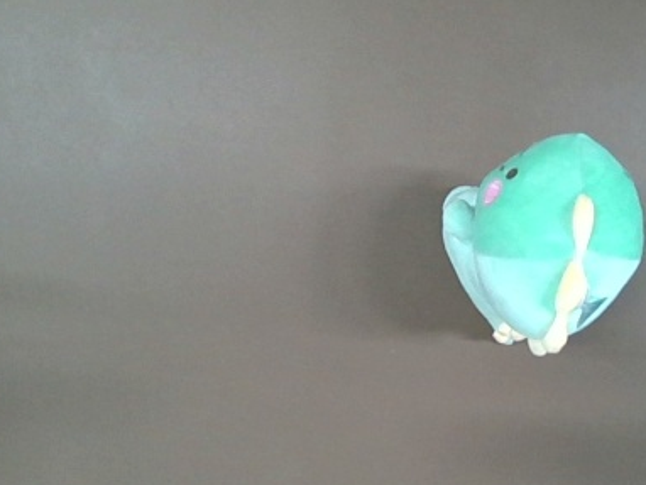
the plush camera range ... 37.6 centimetres
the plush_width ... 10.9 centimetres
